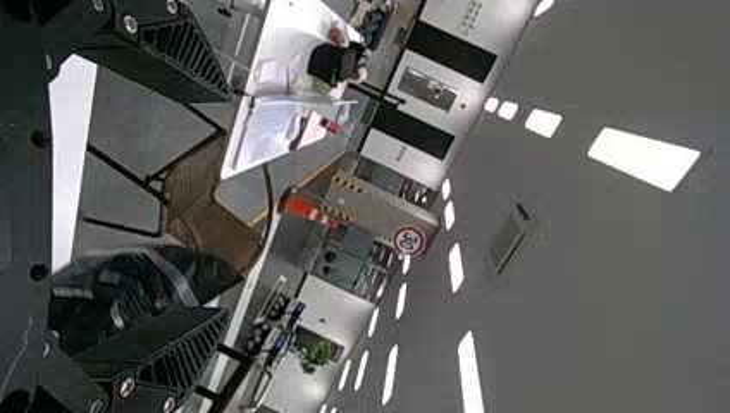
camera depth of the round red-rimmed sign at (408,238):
527.7 cm.
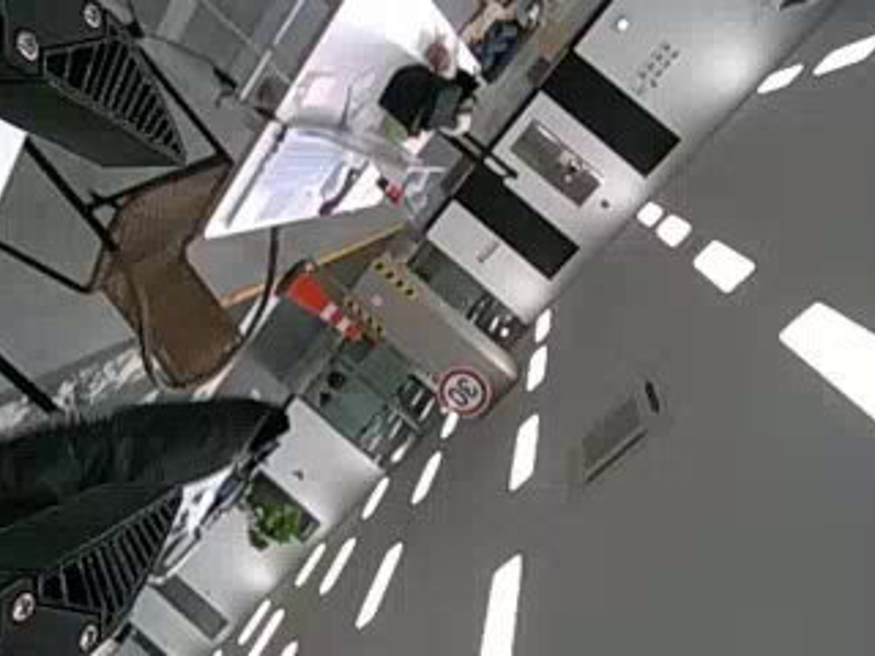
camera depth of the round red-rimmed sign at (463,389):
529.3 cm.
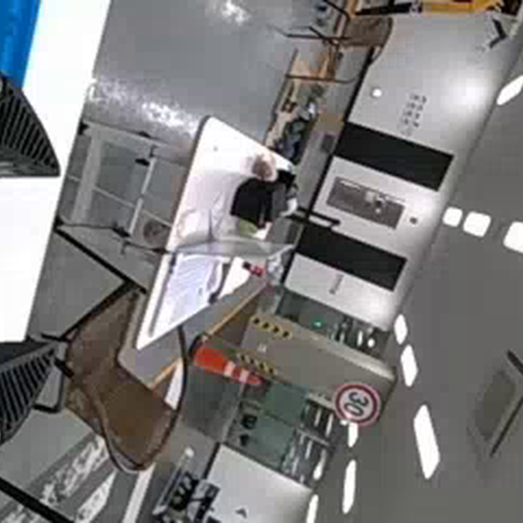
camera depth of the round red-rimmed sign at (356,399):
495.5 cm.
